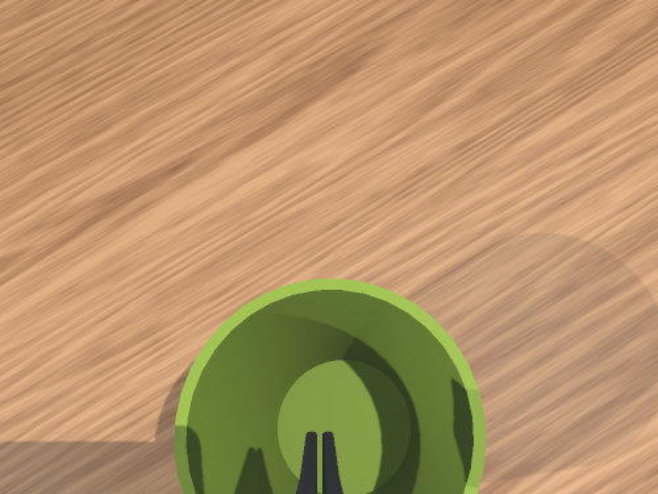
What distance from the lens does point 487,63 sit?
10.49 inches

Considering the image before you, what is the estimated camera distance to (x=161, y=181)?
263mm

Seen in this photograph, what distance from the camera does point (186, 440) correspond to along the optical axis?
0.160 m

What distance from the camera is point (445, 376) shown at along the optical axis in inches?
6.74

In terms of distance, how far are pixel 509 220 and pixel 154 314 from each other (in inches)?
5.57

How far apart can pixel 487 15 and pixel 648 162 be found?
0.293 feet

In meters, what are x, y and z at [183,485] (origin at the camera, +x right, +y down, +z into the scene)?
(-0.035, 0.058, 0.157)

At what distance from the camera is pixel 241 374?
18.8 cm

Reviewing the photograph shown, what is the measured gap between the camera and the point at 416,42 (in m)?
0.271

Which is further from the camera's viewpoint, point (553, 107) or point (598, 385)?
point (553, 107)

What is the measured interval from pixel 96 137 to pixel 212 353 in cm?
14.4

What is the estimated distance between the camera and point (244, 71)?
273 mm

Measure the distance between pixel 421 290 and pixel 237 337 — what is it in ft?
0.309

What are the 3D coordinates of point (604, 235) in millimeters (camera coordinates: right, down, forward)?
(105, -4, 245)

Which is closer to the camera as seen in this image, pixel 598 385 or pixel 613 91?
pixel 598 385

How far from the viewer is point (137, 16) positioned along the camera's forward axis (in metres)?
0.284
